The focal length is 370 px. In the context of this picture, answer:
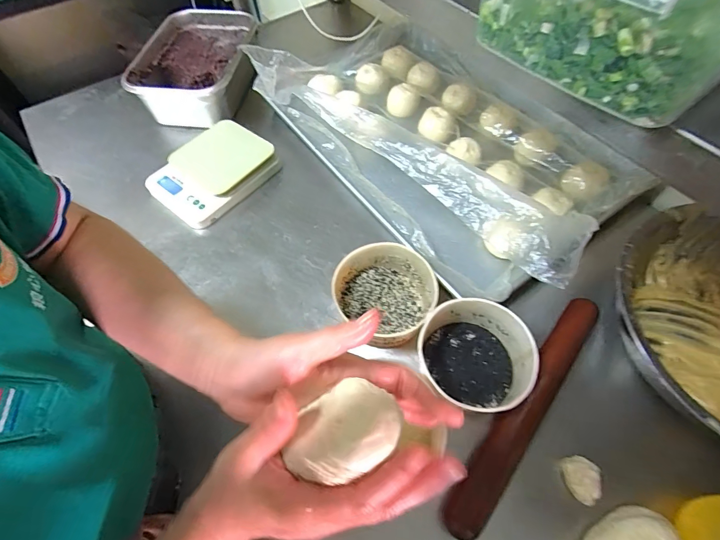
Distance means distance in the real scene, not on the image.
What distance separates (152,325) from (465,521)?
1.158ft

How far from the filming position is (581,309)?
1.582 feet

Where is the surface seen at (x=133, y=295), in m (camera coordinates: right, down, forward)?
(-0.174, 0.019, 0.286)

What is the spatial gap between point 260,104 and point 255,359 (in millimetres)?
625

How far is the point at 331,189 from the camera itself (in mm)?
666

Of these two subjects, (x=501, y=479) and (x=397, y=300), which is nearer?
(x=501, y=479)

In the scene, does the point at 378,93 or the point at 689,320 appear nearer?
the point at 689,320

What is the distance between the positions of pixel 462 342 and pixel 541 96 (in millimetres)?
297

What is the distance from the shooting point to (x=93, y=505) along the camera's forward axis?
24.1cm

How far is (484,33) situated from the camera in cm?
31.9

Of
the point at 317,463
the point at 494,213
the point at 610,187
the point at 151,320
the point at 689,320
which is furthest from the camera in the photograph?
the point at 610,187

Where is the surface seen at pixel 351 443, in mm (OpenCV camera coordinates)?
(-5, 97, 207)

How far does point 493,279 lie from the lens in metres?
0.53

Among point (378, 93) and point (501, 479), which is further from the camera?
point (378, 93)

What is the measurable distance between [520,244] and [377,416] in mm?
296

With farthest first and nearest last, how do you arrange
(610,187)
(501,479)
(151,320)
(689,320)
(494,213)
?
(610,187) > (689,320) > (494,213) > (501,479) > (151,320)

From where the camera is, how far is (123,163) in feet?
2.42

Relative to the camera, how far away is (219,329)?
10.62 inches

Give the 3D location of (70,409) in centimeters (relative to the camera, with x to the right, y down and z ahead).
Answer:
(-18.0, 8.7, 23.1)

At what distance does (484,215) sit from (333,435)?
1.116 ft

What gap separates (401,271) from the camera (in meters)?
0.54

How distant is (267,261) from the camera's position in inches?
22.46

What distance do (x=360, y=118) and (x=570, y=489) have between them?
547mm
